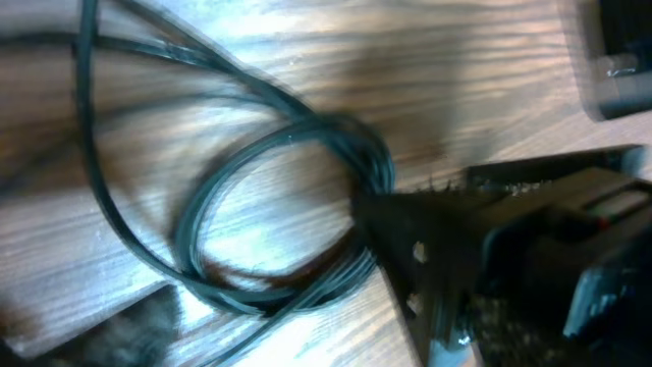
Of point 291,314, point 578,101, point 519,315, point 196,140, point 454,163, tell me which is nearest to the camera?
point 519,315

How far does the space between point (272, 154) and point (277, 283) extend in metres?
0.064

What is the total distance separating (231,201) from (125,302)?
0.185 feet

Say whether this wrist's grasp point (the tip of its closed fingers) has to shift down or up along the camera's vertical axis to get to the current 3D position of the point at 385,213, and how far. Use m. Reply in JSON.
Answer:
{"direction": "up", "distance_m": 0.022}

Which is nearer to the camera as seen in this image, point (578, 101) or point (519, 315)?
point (519, 315)

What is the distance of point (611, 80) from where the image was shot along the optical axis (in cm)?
8.2

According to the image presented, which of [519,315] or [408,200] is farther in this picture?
[408,200]

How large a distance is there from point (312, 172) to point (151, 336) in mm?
90

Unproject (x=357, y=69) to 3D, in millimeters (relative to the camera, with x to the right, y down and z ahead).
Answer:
(13, -51, 146)

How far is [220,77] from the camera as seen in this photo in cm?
12.0

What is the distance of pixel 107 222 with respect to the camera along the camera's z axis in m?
0.117

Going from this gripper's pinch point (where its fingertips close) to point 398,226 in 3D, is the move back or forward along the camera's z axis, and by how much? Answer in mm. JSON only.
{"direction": "forward", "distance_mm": 34}

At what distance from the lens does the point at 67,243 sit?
113mm

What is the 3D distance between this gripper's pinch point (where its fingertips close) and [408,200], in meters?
0.049

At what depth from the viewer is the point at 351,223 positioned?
0.171 meters

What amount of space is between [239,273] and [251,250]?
1.2 centimetres

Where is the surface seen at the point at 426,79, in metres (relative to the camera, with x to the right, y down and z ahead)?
(0.050, -0.053, 0.165)

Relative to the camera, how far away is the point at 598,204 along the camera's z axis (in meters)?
0.091

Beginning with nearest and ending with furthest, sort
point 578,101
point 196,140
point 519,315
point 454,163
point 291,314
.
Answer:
1. point 519,315
2. point 196,140
3. point 291,314
4. point 454,163
5. point 578,101

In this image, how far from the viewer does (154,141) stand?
0.381 ft

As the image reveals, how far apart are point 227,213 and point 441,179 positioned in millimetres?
122

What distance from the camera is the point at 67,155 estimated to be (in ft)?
0.346

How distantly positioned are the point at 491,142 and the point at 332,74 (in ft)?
0.392

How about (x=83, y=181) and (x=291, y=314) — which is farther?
(x=291, y=314)

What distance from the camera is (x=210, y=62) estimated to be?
0.117 m

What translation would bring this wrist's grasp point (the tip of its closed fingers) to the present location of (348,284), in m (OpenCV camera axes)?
(0.013, 0.021, 0.087)

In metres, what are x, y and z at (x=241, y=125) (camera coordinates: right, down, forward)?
(-0.033, -0.023, 0.129)
